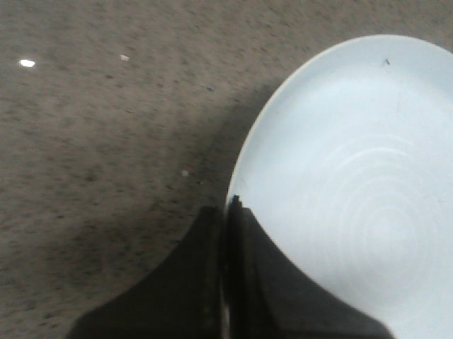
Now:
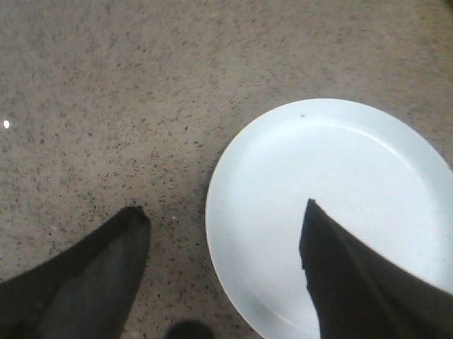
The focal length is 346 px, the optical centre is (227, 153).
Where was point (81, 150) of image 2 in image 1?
[200, 104]
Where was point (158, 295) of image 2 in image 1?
hidden
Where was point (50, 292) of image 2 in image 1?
on the gripper
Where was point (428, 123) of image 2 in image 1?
out of view
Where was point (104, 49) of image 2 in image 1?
out of view
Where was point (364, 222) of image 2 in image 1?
out of view
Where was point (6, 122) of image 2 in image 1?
[123, 53]
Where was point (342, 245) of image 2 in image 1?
on the gripper
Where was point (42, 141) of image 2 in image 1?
[160, 84]
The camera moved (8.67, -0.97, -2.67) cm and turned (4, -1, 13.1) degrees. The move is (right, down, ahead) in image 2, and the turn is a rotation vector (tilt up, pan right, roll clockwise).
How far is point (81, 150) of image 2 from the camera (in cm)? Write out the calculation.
Same point in image 1: (200, 104)
Lens distortion: small
Corrected for the turn = (200, 104) rotated by (-4, 1, -13.1) degrees = (199, 135)
Parallax in x = 199 - 81 = 118 px
Pixels from centre = 199 - 227 = -28 px
Depth = (focal length * move right - pixels from centre * move ahead) / parallax = (346 * 8.67 - (-28) * (-2.67)) / 118 = (2999.82 - 74.76) / 118 = 2925.06 / 118 = 24.8 cm
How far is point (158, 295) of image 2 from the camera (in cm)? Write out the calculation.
Same point in image 1: hidden, so can't triangulate
Depth: about 22.0 cm
